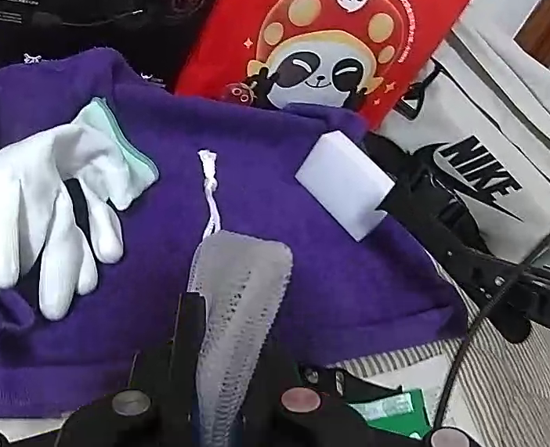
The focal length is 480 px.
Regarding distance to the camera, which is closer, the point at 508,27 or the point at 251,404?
the point at 251,404

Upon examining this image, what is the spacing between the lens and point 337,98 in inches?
18.00

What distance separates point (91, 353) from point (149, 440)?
17.5 cm

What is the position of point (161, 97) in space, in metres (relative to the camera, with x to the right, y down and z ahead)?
(-0.085, -0.095, 0.345)

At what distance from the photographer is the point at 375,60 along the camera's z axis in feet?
1.416

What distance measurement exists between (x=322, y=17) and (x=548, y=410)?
17.37 inches

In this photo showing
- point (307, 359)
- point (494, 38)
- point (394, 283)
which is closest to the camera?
point (307, 359)

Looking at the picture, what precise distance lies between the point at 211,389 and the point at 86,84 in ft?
0.896

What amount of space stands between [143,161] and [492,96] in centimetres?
36.8

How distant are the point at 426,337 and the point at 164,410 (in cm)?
32.5

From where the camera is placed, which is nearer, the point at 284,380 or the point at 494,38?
the point at 284,380

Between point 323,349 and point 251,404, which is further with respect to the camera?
point 323,349

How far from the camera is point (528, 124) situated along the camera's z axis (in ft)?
1.521

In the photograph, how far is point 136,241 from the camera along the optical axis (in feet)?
0.953

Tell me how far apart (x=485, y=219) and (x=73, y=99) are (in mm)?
440

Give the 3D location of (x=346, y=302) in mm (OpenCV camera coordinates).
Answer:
(54, 59, 355)

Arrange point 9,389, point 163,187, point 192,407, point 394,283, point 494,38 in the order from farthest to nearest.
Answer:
point 494,38 → point 394,283 → point 163,187 → point 9,389 → point 192,407

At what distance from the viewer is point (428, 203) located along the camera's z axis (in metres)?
0.493

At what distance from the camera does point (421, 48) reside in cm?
44.1

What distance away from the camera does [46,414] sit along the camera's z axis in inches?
7.70

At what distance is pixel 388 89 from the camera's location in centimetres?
47.5

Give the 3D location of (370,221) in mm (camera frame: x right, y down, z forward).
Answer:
(79, -1, 393)

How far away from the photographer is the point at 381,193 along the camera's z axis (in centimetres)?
37.8
